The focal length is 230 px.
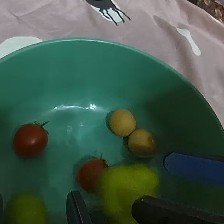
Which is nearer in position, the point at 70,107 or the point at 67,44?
the point at 67,44

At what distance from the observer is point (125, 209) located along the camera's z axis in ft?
0.515

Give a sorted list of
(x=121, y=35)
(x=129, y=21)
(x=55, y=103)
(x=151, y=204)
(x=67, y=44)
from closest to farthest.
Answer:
1. (x=151, y=204)
2. (x=67, y=44)
3. (x=55, y=103)
4. (x=121, y=35)
5. (x=129, y=21)

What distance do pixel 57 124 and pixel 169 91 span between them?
0.114 meters

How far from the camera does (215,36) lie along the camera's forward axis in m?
0.504

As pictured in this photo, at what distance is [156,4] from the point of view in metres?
0.492

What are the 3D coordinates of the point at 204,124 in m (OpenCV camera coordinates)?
(0.082, 0.008, 0.191)

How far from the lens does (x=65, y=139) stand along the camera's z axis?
0.720ft

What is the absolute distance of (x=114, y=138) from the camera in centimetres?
23.5

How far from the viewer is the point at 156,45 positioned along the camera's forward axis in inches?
15.47

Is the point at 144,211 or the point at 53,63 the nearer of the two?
the point at 144,211

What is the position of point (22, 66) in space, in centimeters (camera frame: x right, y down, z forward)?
(-7.3, -4.0, 18.1)

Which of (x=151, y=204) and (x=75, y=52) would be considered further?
(x=75, y=52)

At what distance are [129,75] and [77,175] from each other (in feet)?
0.349

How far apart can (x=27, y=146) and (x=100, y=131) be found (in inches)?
3.03

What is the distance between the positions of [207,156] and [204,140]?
62 millimetres

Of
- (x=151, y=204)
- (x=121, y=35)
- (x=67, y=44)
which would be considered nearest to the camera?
(x=151, y=204)

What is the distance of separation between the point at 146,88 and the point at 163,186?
95mm

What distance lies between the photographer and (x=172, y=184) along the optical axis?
21.0 centimetres

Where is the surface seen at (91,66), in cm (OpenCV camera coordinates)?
(-1.9, -4.4, 21.7)

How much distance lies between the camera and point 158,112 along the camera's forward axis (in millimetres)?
230

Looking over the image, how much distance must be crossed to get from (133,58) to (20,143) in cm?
12.9

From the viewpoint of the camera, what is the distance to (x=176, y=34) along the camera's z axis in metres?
0.419
